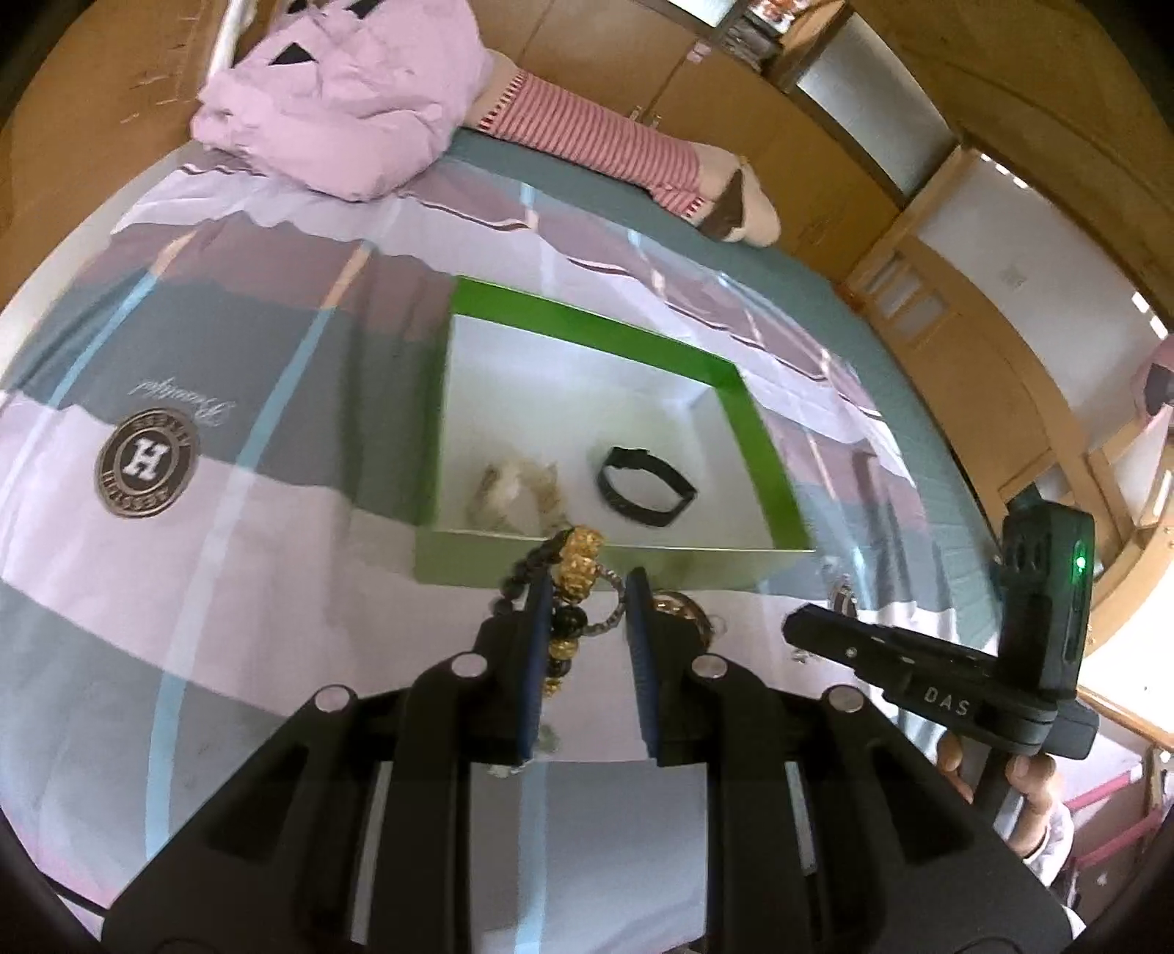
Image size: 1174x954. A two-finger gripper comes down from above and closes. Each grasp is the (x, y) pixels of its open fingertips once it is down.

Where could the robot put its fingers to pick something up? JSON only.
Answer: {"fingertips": [[616, 524], [635, 445]]}

